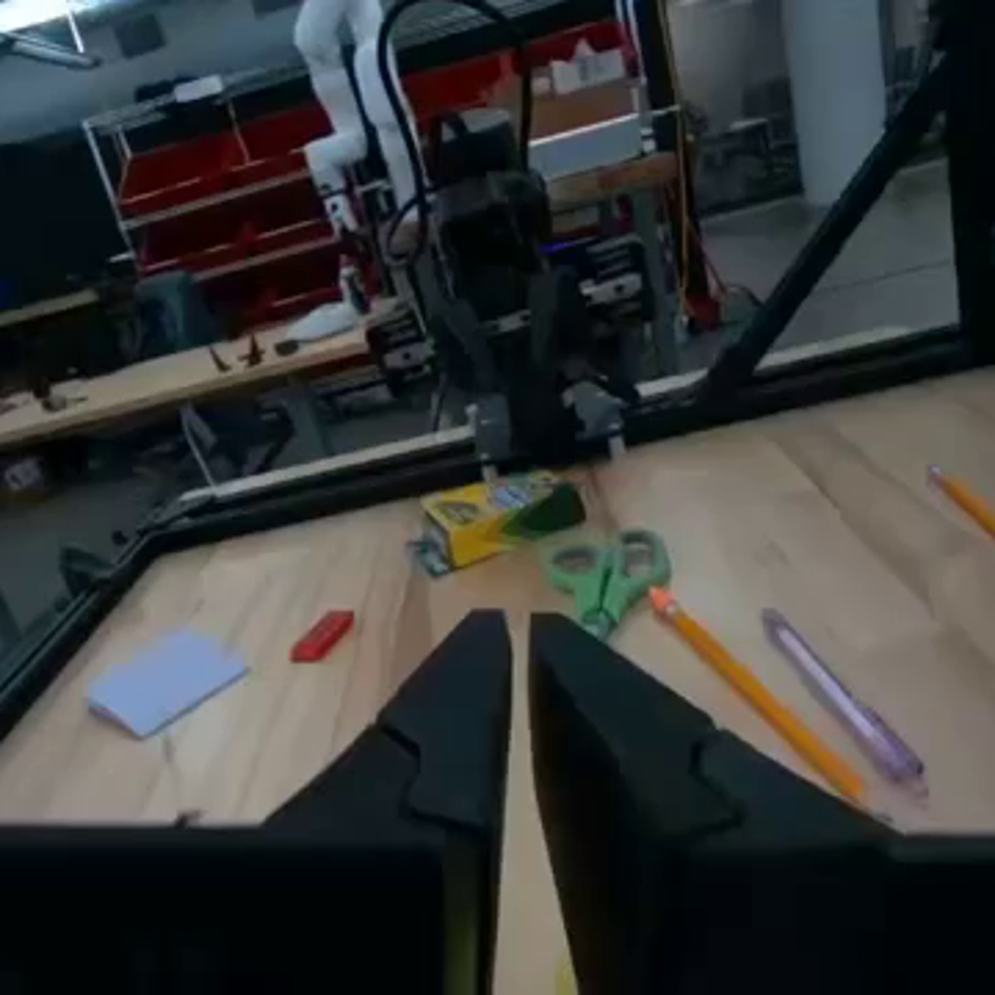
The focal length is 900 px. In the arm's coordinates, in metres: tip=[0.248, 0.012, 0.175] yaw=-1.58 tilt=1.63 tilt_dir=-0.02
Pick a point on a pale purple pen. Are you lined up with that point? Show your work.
Pale purple pen: pixel (894, 758)
Where the gripper would land if lowered straight down: below the image
Offset right in the image ≈ 0.120 m
Offset up in the image ≈ 0.200 m
Image right, in the arm's axes = (cos(yaw), sin(yaw)) = (cos(-1.58), sin(-1.58)) = (-0.009, -1.000)
Image up, in the arm's axes = (-sin(yaw), cos(yaw)) = (1.000, -0.009)
Move = offset right × image right + offset up × image up = 0.120 × (-0.009, -1.000) + 0.200 × (1.000, -0.009) = (0.199, -0.122) m
New position = tip + move = (0.248, 0.012) + (0.199, -0.122) = (0.447, -0.110) m
Length of the move = √(0.199² + (-0.122)²) = 0.233 m
Lined up (within 0.02 m)? 0.233 ≥ 0.02, so no
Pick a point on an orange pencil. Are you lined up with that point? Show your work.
Orange pencil: pixel (714, 653)
Where the gripper would land if lowered straight down: below the image
Offset right in the image ≈ 0.078 m
Offset up in the image ≈ 0.296 m
Image right, in the arm's axes = (cos(yaw), sin(yaw)) = (cos(-1.58), sin(-1.58)) = (-0.009, -1.000)
Image up, in the arm's axes = (-sin(yaw), cos(yaw)) = (1.000, -0.009)
Move = offset right × image right + offset up × image up = 0.078 × (-0.009, -1.000) + 0.296 × (1.000, -0.009) = (0.295, -0.081) m
New position = tip + move = (0.248, 0.012) + (0.295, -0.081) = (0.543, -0.069) m
Length of the move = √(0.295² + (-0.081)²) = 0.306 m
Lined up (within 0.02 m)? 0.306 ≥ 0.02, so no
